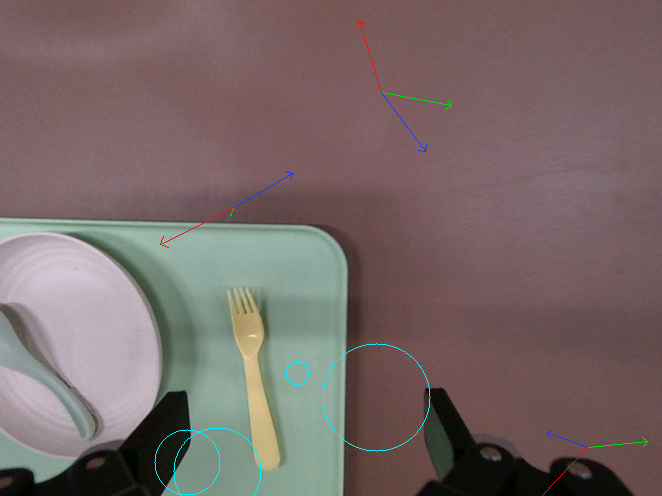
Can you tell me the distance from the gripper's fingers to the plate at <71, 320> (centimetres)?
28.3 centimetres
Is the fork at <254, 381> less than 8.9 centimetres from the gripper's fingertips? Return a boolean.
false
